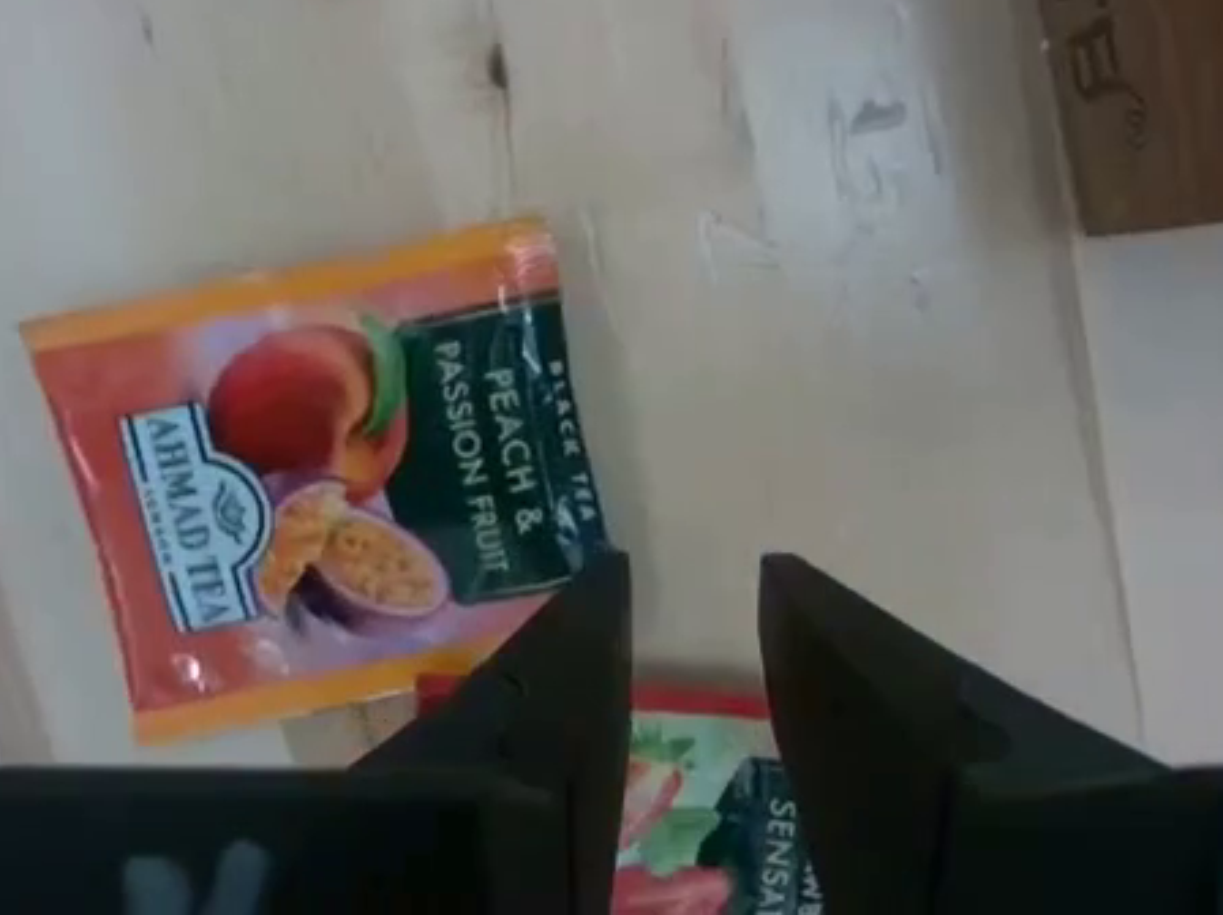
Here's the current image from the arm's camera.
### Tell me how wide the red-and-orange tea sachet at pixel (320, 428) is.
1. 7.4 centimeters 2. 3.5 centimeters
1.

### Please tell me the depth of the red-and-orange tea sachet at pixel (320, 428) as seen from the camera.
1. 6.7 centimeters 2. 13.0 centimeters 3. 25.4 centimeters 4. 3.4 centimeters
2.

